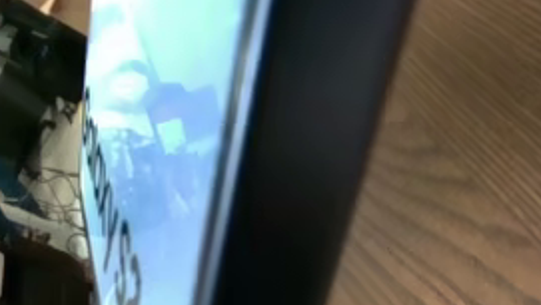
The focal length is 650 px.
* **point (346, 170) camera distance:** 0.05 m
* **camera depth of point (434, 120):** 0.39 m
* **range to point (446, 206):** 0.36 m
* **viewer distance to point (538, 180):** 0.33 m
* **distance from camera to point (420, 144):** 0.39 m
* **farther object (point (198, 34) | point (488, 76)):** point (488, 76)
* **straight-line distance point (420, 144) to point (488, 76):** 0.05 m
